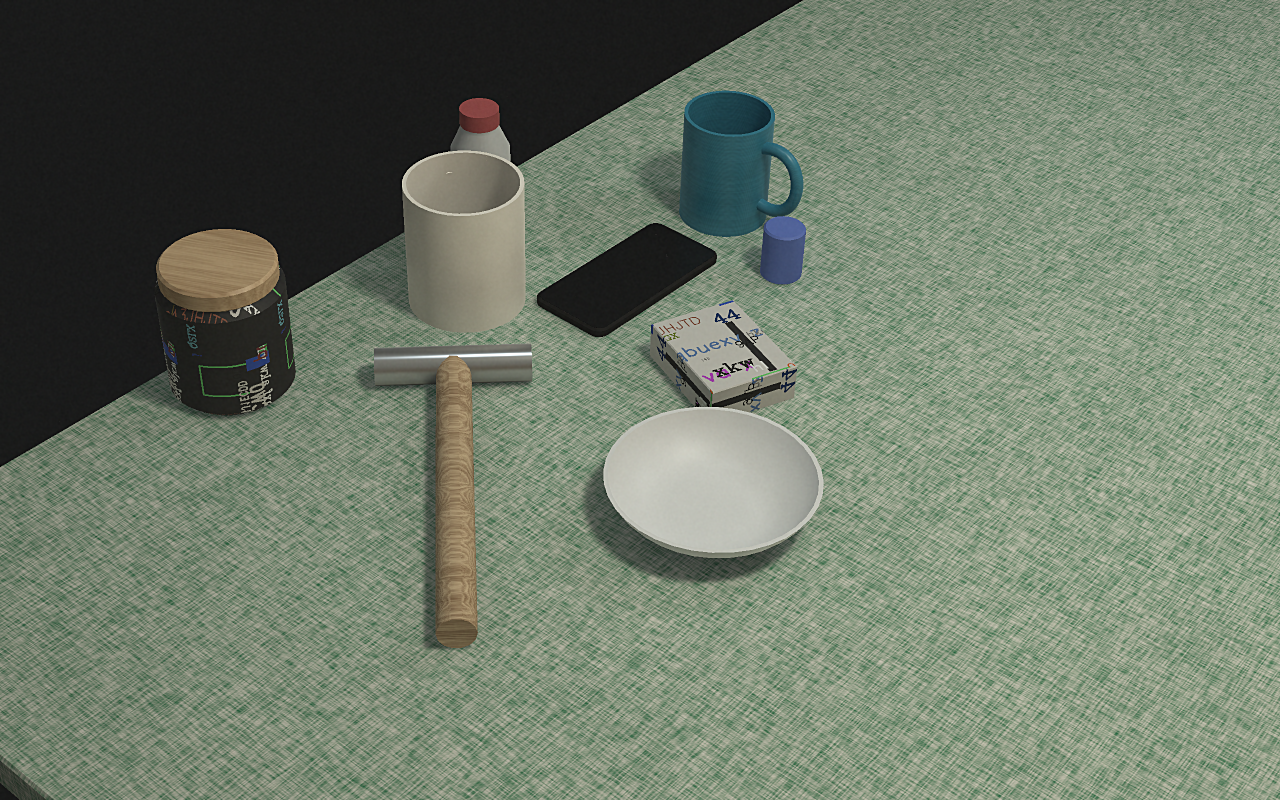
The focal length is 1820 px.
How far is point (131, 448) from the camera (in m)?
1.23
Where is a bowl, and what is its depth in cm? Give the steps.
Position in the image: (713, 481)
Edge pixels: (604, 482), (823, 482)
Apparent span = 823 - 604 = 219 px
Real span: about 14.2 cm
Distance = focal length * real span / apparent span = 1820 * 14.2 / 219 = 118.0 cm
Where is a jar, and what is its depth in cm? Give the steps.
Position in the image: (224, 322)
Edge pixels: (213, 230), (234, 414)
Apparent span = sqrt((234 - 213)^2 + (414 - 230)^2) = 185 px
Real span: about 12.6 cm
Distance = focal length * real span / apparent span = 1820 * 12.6 / 185 = 124.0 cm
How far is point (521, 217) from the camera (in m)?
1.31
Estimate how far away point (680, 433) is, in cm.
122.8
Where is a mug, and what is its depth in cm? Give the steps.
Position in the image: (465, 250)
Edge pixels: (463, 151), (465, 332)
Apparent span = sqrt((465 - 463)^2 + (332 - 151)^2) = 181 px
Real span: about 13.4 cm
Distance = focal length * real span / apparent span = 1820 * 13.4 / 181 = 134.7 cm
